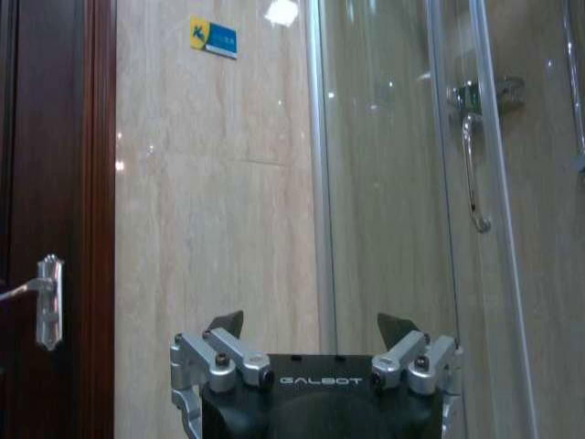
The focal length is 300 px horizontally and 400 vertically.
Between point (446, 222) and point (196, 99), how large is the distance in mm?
615

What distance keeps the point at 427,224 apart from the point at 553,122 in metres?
0.81

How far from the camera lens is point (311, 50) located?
933mm

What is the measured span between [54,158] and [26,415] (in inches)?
16.27

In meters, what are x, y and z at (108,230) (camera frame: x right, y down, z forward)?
(-0.389, 0.013, 0.619)

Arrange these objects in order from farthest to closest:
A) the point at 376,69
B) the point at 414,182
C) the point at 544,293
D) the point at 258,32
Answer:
the point at 544,293
the point at 258,32
the point at 376,69
the point at 414,182

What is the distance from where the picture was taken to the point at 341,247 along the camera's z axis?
845 mm

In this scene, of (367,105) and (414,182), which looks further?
(367,105)

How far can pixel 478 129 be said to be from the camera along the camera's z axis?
1.749 ft

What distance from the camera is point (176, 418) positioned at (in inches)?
26.46

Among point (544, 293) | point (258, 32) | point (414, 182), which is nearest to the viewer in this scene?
point (414, 182)

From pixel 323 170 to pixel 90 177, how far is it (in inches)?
22.72

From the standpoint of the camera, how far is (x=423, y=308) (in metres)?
0.61

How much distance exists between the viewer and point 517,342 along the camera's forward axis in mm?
488

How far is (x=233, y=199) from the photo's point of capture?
30.62 inches

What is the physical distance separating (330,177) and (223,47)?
1.308 feet

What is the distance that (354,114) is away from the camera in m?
0.82

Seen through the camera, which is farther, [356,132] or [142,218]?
[356,132]

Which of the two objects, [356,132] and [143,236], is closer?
[143,236]

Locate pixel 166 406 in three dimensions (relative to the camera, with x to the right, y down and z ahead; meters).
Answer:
(-0.287, 0.306, 0.664)

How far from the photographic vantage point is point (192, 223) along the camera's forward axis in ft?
2.37

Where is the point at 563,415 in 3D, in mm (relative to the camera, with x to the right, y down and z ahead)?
(919, 497, 1034)

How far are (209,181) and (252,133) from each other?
16.1cm
